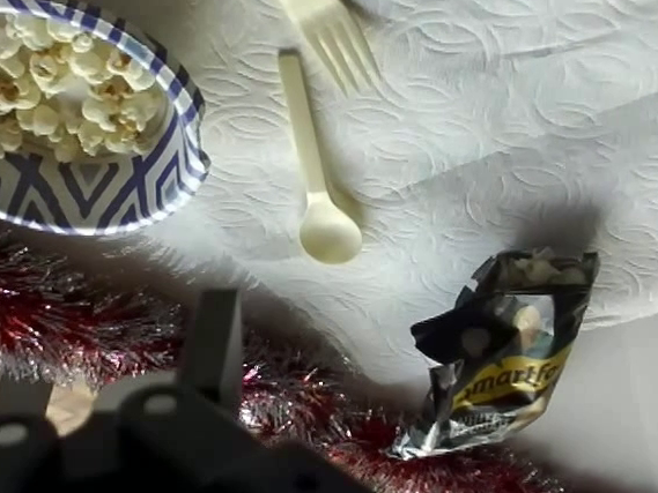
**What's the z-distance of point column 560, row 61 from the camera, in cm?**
It's 37.5 cm away.

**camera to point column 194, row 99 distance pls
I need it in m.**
The depth is 0.360 m.

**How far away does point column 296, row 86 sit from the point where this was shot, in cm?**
It's roughly 39.1 cm from the lens.

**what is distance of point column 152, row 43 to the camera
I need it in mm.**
Approximately 340 mm.

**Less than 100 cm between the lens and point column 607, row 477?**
Yes

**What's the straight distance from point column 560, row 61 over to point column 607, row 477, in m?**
Around 0.459 m.

